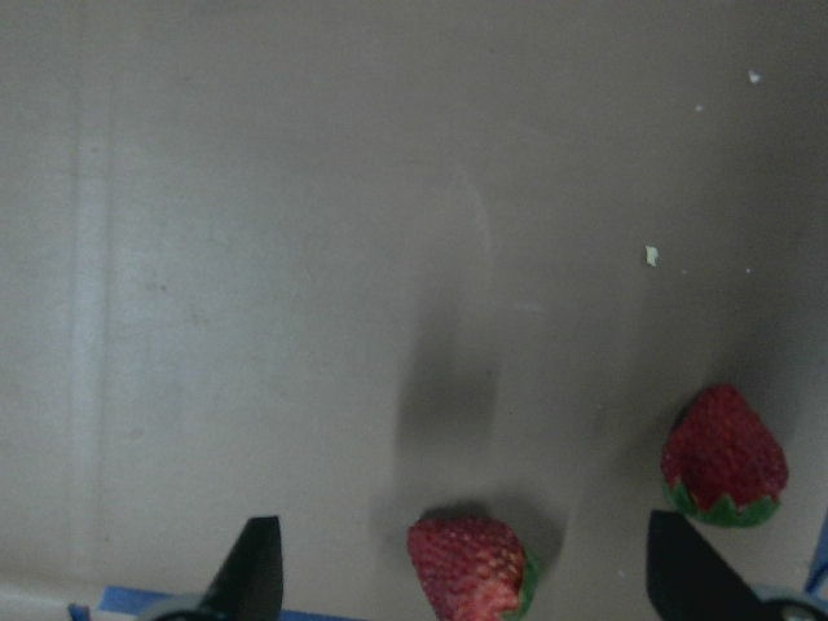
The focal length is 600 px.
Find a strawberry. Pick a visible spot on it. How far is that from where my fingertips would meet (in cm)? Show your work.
Where the fingertips would meet: pixel (462, 531), depth ≈ 16.0 cm
Strawberry: pixel (722, 459), depth ≈ 15.9 cm
Ahead = object depth − fingertip depth = 15.9 − 16.0 = -0.1 cm
Right of the fingertips ≈ 6.9 cm
Down from the fingertips ≈ -1.9 cm
Total distance = √(ahead² + right² + down²) = √((-0.1)² + 6.9² + (-1.9)²) = 7.2 cm
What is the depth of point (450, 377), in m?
0.180
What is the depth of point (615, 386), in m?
0.180
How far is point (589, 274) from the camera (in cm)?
17.3
